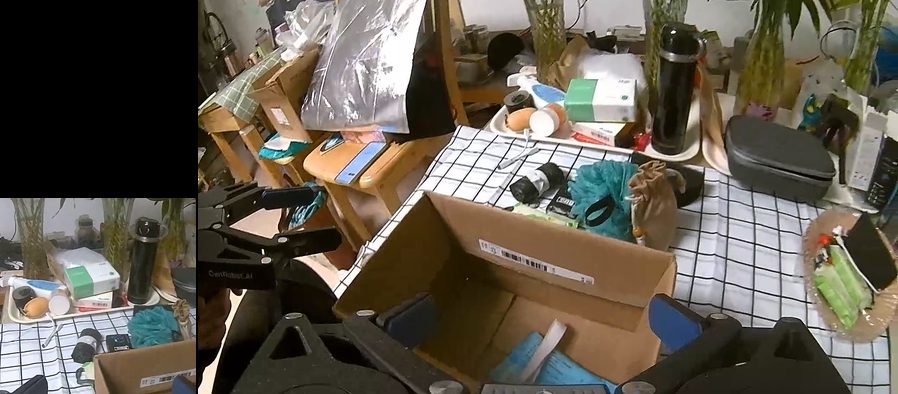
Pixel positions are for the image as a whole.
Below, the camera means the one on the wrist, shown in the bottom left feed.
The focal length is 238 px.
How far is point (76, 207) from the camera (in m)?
1.088
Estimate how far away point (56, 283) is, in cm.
67.8
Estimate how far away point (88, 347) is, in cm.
48.4
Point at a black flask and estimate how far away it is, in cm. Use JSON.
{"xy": [143, 265], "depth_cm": 61.7}
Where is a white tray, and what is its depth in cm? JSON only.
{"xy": [35, 316], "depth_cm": 58.5}
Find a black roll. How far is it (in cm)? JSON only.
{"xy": [87, 344], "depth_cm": 48.8}
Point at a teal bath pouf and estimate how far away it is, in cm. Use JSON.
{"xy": [152, 326], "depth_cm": 45.0}
